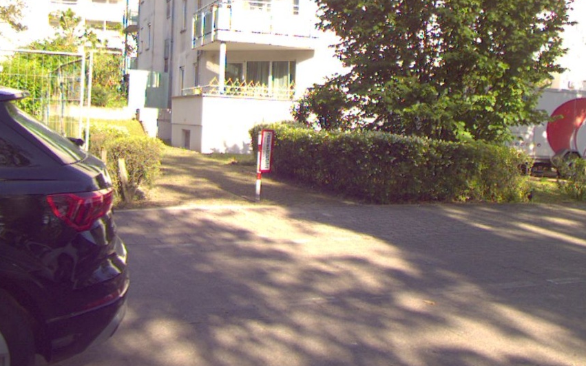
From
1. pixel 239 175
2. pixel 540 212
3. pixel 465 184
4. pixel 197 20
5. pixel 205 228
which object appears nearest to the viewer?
pixel 205 228

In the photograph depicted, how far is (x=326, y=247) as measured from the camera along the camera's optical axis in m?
7.05

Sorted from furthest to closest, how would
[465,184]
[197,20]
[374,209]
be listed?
[197,20] → [465,184] → [374,209]

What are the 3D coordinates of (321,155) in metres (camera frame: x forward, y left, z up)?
(11.64, -0.48, 0.47)

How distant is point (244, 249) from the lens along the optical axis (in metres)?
6.82

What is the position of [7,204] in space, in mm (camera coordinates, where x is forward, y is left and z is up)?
(2809, 1219, -92)

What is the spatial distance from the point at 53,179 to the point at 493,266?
496 cm

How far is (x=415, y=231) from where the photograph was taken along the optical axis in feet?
27.0

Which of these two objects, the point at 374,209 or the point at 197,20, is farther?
the point at 197,20

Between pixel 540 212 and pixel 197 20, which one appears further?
pixel 197 20

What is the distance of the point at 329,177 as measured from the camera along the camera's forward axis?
11766 mm

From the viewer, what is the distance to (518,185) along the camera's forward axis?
1212 centimetres

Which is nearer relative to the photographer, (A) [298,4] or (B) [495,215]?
(B) [495,215]

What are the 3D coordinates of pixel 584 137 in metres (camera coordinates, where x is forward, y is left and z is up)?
(17.34, -7.09, 1.10)

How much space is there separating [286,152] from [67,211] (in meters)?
9.99

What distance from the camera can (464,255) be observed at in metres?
7.16

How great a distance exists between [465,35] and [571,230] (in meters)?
4.16

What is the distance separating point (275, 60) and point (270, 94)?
287cm

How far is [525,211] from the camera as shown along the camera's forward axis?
33.5 ft

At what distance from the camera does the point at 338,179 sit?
11.6 meters

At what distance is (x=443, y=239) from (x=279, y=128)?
589 centimetres

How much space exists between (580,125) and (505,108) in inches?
205

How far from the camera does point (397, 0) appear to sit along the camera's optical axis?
12.2 m
